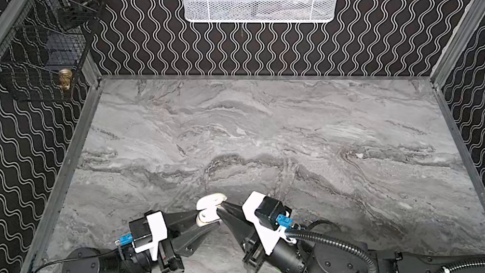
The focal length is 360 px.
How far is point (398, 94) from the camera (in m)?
1.188
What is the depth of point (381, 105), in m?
1.164
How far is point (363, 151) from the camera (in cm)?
104.7
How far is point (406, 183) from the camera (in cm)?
98.7
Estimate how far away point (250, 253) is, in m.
0.517
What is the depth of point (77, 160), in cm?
104.0
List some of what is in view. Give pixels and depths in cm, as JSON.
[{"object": "black wire basket", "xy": [51, 25], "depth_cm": 101.8}, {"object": "small brass object", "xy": [65, 74], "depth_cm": 83.4}]
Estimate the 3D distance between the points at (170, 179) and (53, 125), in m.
0.376
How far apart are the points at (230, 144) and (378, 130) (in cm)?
45.2
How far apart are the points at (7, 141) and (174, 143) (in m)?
0.412
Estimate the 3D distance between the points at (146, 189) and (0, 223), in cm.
33.0
